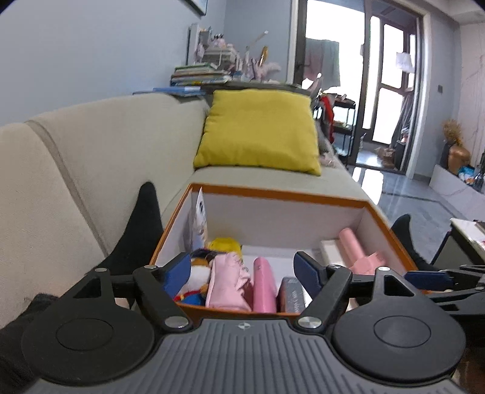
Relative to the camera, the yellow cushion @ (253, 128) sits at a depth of 78 centimetres.
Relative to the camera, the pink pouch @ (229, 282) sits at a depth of 21 centimetres.
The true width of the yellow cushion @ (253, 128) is 42 centimetres.
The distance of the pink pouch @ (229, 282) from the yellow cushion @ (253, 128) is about 67 centimetres.
